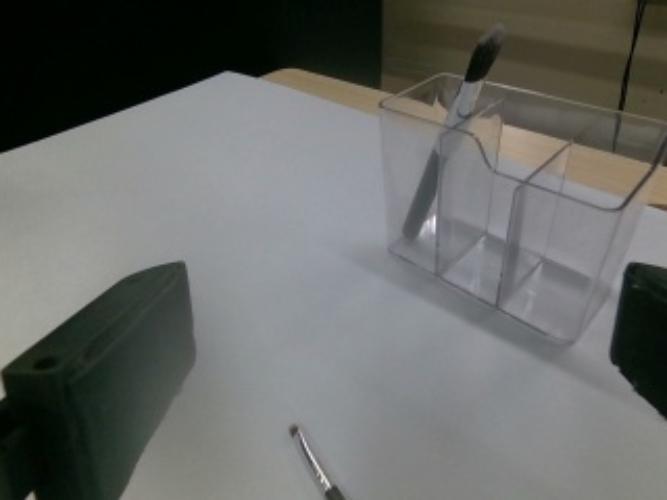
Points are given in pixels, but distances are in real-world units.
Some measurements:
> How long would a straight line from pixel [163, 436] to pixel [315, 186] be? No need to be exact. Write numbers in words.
Twenty-two centimetres.
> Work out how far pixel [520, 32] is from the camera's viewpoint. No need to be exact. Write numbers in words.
One hundred thirty-one centimetres.
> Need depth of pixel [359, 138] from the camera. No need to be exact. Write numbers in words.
Forty-three centimetres.
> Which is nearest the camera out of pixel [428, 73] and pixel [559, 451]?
Pixel [559, 451].
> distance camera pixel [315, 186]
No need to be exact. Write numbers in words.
Thirty-seven centimetres.
